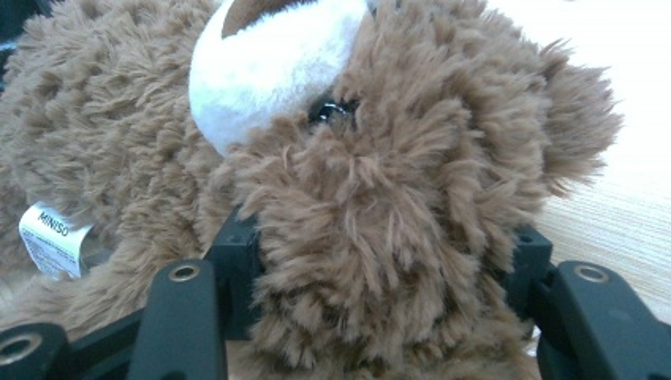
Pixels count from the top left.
range to pixel x=505, y=328	7.4 centimetres.
larger camera distance pixel x=598, y=301 or pixel x=285, y=22	Pixel x=285, y=22.
pixel x=143, y=122 or pixel x=412, y=138 nearer camera	Pixel x=412, y=138.
distance camera to pixel x=405, y=189	7.3 centimetres.
camera range to pixel x=401, y=187	7.3 centimetres.
